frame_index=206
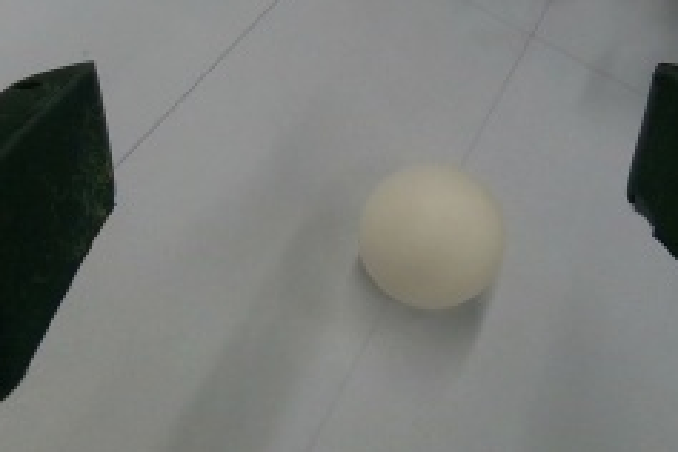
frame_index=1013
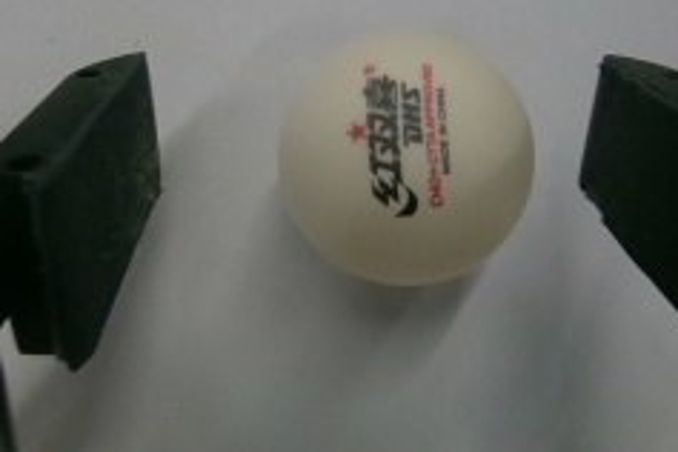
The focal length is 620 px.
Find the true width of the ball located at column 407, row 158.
3.7 cm
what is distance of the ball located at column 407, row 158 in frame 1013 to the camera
7.9 cm
